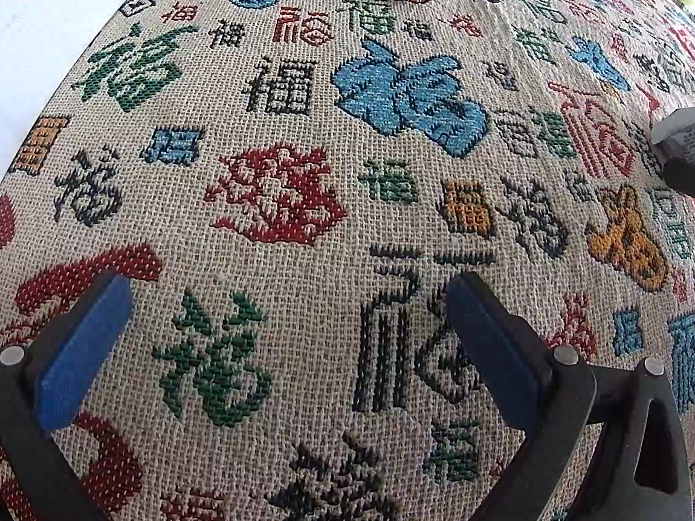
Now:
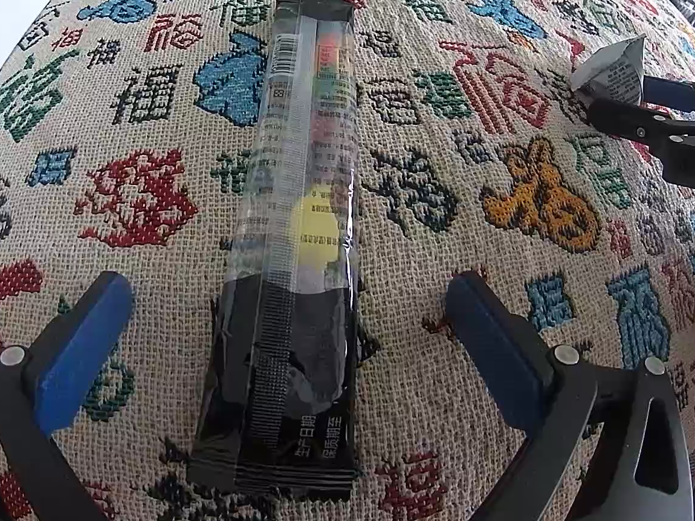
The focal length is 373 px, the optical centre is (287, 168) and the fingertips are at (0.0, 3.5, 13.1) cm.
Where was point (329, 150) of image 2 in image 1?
[466, 171]
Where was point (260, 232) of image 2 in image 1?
[408, 243]
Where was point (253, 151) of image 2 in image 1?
[398, 162]
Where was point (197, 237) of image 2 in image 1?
[347, 241]
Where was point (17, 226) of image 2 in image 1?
[129, 205]
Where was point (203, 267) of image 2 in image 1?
[354, 272]
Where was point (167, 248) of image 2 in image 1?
[315, 249]
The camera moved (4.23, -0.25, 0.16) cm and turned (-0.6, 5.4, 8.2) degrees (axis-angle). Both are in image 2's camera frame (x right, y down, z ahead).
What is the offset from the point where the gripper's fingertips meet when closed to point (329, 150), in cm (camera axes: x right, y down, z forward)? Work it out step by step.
In image 1: (466, 171)
Lens distortion: too large to triangulate
Estimated depth ≈ 13.0 cm
Right of the camera = (x − centre x) × depth / focal length = (329 − 287) × 13.0 / 373 = 1.5 cm
Down from the camera = (y − centre y) × depth / focal length = (150 − 168) × 13.0 / 373 = -0.6 cm
From the fingertips = (right, down, depth) − fingertips = (1.5, -0.6, 13.0) − (0.0, 3.5, 13.1) = (1.5, -4.1, -0.1) cm
Is that point where the fingertips would close? no
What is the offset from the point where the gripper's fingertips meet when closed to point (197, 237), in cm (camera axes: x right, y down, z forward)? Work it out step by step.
In image 1: (347, 241)
Lens distortion: small
Corrected for the turn = (347, 241) rotated by (0.6, -5.4, -8.2) degrees = (321, 229)
Shift in x = 321 − 197 = 124 px
Pixels from centre = 321 − 287 = 34 px
Depth = (focal length × move right − pixels from centre × move ahead) / shift = (373 × 4.23 − 34 × 0.16) / 124 = (1577.79 − 5.44) / 124 = 1572.35 / 124 = 12.7 cm
Right of the camera = (x − centre x) × depth / focal length = (197 − 287) × 12.7 / 373 = -3.1 cm
Down from the camera = (y − centre y) × depth / focal length = (237 − 168) × 12.7 / 373 = 2.3 cm
From the fingertips = (right, down, depth) − fingertips = (-3.1, 2.3, 12.7) − (0.0, 3.5, 13.1) = (-3.1, -1.2, -0.4) cm
Is that point where the fingertips would close? maybe
